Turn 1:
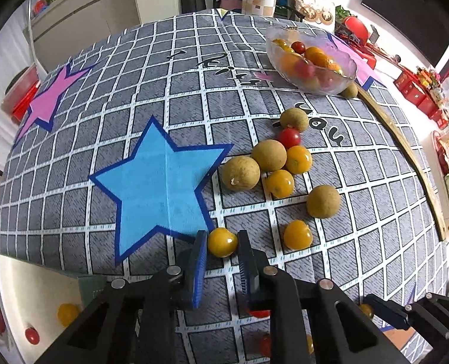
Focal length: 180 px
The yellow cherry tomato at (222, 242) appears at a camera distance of 11 cm.
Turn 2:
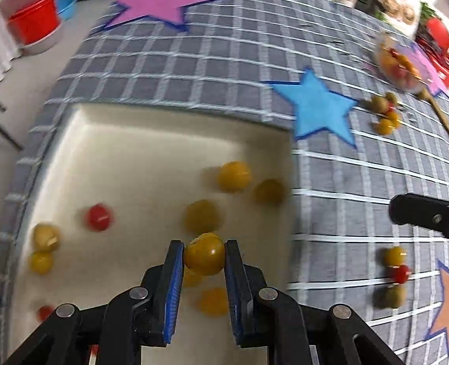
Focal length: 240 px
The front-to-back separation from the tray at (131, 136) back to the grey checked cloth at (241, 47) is 7 cm.
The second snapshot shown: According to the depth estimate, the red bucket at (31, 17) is 78 cm from the camera.
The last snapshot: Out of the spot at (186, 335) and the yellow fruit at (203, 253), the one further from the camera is the spot at (186, 335).
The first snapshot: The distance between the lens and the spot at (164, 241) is 12 cm.
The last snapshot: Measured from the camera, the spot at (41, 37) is 93 cm away.
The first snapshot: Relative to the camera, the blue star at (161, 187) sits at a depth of 14 cm.
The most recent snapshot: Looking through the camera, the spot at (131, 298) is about 7 cm away.
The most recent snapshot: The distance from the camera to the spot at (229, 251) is 11 cm.
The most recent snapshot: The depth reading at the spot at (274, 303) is 7 cm.
